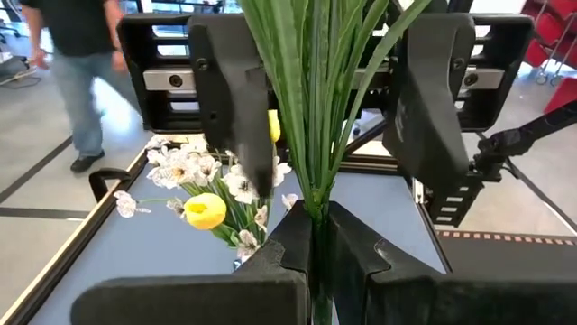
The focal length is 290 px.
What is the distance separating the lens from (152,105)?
0.499ft

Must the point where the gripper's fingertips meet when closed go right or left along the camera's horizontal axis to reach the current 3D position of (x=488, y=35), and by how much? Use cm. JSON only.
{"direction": "right", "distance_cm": 8.9}

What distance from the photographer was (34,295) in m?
0.474

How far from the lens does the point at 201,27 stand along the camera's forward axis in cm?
13.1

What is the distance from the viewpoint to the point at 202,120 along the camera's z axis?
0.492ft

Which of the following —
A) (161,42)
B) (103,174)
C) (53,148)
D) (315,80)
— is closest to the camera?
(315,80)

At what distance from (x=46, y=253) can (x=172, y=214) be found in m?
1.292

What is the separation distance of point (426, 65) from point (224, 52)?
0.282 feet

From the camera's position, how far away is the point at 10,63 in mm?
2999

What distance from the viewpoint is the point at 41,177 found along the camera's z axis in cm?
188.9

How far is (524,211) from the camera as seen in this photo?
2.027 metres

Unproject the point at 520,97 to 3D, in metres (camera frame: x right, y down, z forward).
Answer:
(2.787, -0.829, 3.512)

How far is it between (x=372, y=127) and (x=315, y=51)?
2.389 feet

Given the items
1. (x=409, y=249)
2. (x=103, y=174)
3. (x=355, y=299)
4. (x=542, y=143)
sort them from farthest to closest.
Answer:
(x=542, y=143), (x=103, y=174), (x=409, y=249), (x=355, y=299)

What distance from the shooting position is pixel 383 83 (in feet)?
0.490

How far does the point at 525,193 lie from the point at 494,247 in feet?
2.538

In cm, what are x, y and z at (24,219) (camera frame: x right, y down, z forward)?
(-148.3, 30.3, 160.5)

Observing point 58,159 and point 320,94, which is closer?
point 320,94

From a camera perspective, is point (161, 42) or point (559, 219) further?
point (559, 219)

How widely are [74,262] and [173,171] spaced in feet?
1.449

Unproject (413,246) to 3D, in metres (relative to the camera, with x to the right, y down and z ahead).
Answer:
(0.263, 0.176, 0.627)

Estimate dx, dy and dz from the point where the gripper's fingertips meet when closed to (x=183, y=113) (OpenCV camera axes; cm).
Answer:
(-6.9, -4.7, 5.0)

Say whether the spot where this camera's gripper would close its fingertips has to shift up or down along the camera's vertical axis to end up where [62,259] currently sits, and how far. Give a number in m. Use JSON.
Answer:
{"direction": "down", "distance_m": 0.154}

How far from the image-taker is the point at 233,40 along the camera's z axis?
12.8 cm

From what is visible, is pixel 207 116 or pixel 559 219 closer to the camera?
pixel 207 116

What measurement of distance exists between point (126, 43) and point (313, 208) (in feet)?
0.385

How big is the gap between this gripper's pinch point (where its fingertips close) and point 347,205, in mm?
630
